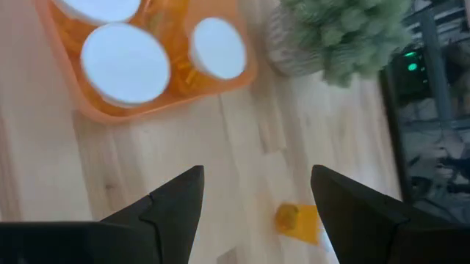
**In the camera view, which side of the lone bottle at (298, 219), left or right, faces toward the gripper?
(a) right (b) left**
(b) left

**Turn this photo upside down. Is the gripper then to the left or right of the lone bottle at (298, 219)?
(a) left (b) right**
(b) right

